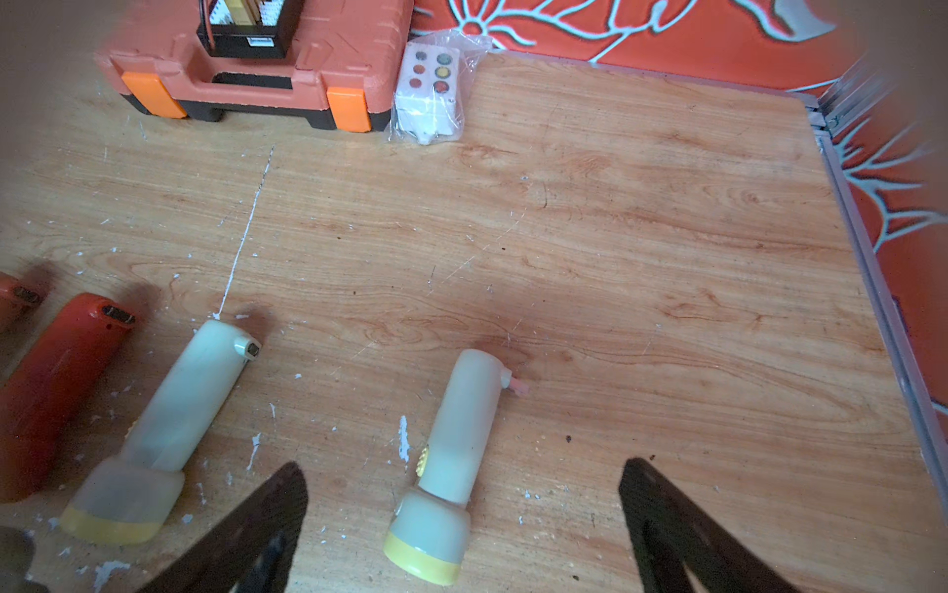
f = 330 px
<question>Which way, and how far, should the hand shift sideways to be centered on the bagged button box at (428, 97)? Reply in plain English.</question>
<answer>It's 3.7 cm to the left.</answer>
<question>Tell me the up/down offset of the bagged button box at (428, 97) relative to the end effector's line of sight in the wrist image. Reply in plain English.</question>
<answer>Target offset 9.9 cm up.</answer>
<question>Suppose you drive the end effector forward by 66 cm. Would you still come up short of the bagged button box at (428, 97)? (yes/no)</question>
<answer>no</answer>
